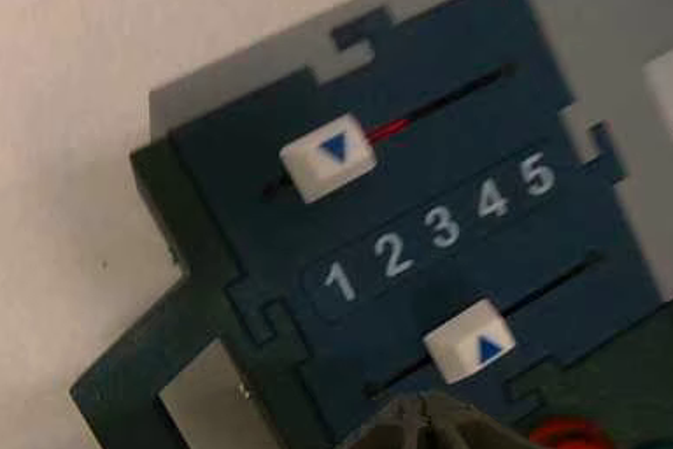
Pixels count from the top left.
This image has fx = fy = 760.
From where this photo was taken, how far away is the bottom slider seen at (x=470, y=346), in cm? 18.0 centimetres
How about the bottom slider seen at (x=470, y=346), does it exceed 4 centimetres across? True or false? false
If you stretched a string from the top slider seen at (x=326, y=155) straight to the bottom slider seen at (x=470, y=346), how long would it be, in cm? 5.6 centimetres
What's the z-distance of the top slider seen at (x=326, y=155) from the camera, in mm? 168 millimetres
